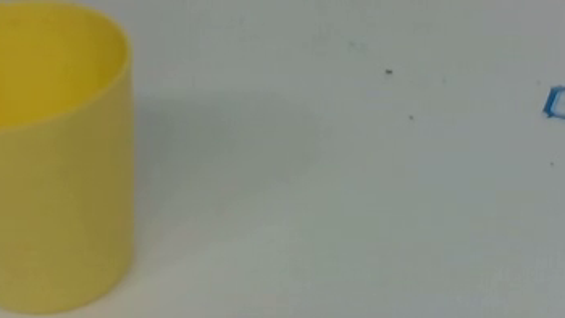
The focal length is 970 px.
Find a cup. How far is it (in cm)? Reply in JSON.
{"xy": [13, 152], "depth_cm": 26.9}
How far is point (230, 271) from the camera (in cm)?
32.6
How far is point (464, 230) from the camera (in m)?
0.34
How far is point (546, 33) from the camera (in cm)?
43.0
